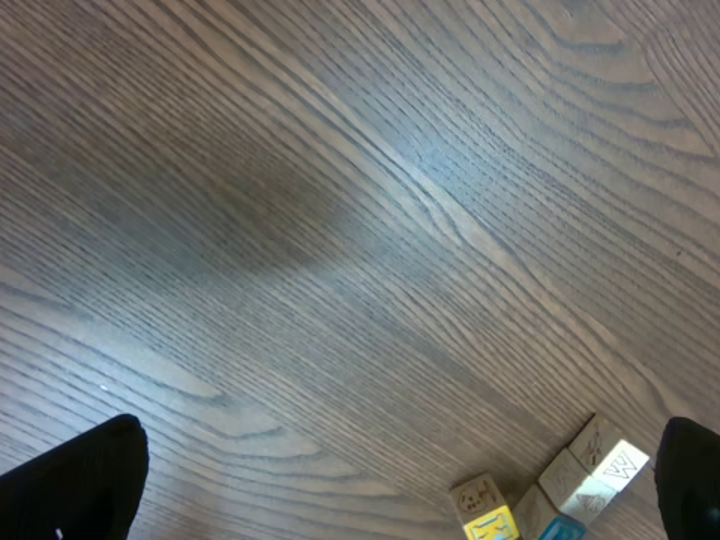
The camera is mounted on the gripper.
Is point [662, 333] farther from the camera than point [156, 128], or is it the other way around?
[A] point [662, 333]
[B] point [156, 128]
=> [A]
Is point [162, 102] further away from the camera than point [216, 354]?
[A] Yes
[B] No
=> [B]
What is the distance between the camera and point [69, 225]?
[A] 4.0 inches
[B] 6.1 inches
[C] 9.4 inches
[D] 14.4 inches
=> [C]
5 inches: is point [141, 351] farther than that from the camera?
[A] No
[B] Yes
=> [B]
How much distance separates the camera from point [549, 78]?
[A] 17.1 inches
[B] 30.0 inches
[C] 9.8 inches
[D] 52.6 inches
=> [C]
